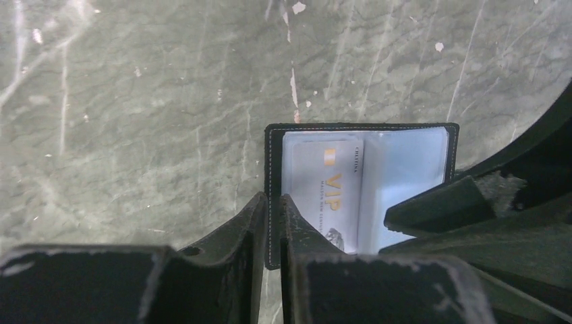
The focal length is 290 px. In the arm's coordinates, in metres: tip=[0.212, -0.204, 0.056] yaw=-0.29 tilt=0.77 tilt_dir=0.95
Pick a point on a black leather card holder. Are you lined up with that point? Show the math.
Black leather card holder: pixel (405, 163)
Where the gripper would land if lowered vertically: (253, 177)
Error right in the image ≈ 0.112 m
Error up in the image ≈ 0.007 m
Image right, in the arm's axes = (cos(yaw), sin(yaw)) = (cos(-0.29), sin(-0.29)) = (0.958, -0.286)
Image up, in the arm's axes = (-sin(yaw), cos(yaw)) = (0.286, 0.958)
Move = error right * image right + error up * image up = 0.112 * (0.958, -0.286) + 0.007 * (0.286, 0.958) = (0.109, -0.025) m
Goal = tip + move = (0.212, -0.204) + (0.109, -0.025) = (0.321, -0.229) m
Length of the move = sqrt(0.109^2 + (-0.025)^2) = 0.112 m
Lined up (within 0.02 m)? 0.112 >= 0.02, so no
